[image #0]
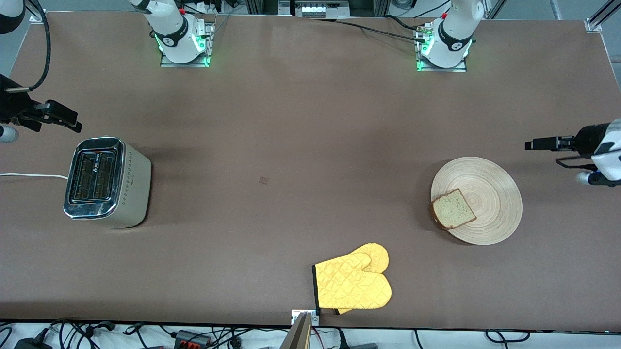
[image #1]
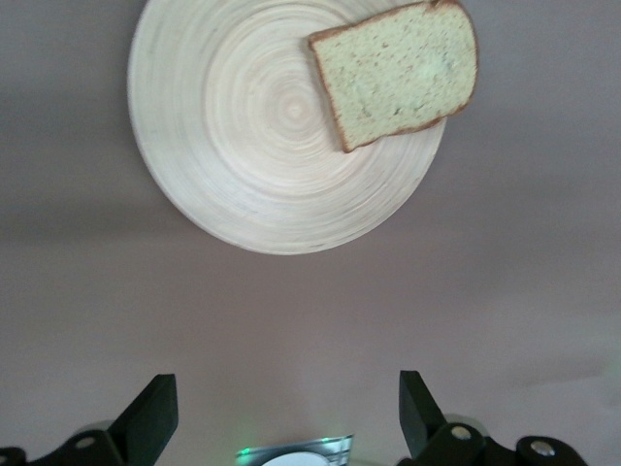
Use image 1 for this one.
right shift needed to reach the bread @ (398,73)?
Yes.
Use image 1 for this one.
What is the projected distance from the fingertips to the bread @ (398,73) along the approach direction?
Roughly 20.6 centimeters.
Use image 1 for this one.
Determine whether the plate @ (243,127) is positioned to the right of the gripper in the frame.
No.
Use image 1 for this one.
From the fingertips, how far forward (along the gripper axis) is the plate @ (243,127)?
Roughly 23.0 centimeters.
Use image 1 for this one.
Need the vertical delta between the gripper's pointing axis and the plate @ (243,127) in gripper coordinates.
15.3 centimeters up.
